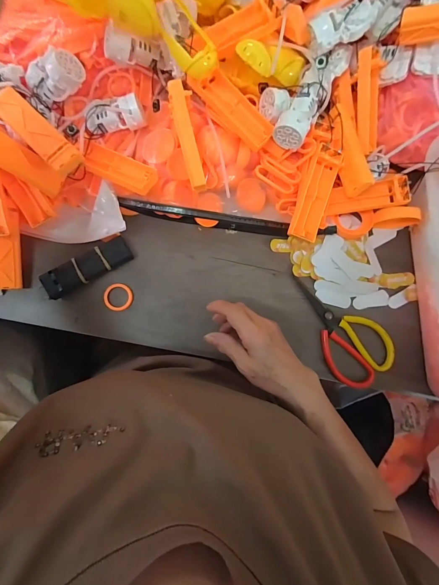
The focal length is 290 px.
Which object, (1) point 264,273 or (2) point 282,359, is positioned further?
(1) point 264,273

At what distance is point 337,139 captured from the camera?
35.7 cm

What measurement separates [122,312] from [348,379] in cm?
32.2

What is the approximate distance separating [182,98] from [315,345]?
1.104ft

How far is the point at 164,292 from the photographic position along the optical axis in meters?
0.40

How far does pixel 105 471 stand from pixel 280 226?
1.020ft

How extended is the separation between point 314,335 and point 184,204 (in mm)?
245

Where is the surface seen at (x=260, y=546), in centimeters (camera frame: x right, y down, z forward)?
(2.4, 14.9, 17.3)

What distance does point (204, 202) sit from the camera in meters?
0.39

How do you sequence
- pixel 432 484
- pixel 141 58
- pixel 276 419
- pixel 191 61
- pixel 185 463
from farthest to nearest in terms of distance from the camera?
pixel 432 484, pixel 141 58, pixel 191 61, pixel 276 419, pixel 185 463

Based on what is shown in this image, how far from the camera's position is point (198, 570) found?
6.13 inches

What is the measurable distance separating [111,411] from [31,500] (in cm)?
7.9

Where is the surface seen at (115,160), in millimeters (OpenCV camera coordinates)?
(-121, -153, 342)

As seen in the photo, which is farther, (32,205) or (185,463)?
(32,205)

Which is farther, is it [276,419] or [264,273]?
[264,273]

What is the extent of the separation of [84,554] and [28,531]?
0.098 ft

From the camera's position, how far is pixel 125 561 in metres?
0.15

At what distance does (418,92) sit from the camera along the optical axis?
35.2 centimetres

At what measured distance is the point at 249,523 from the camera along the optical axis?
0.600 ft

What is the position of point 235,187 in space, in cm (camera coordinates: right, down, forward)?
(2.0, -13.5, 38.1)

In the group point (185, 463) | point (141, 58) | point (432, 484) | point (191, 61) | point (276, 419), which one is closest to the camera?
point (185, 463)

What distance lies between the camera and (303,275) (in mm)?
407

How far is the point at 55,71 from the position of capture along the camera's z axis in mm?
323
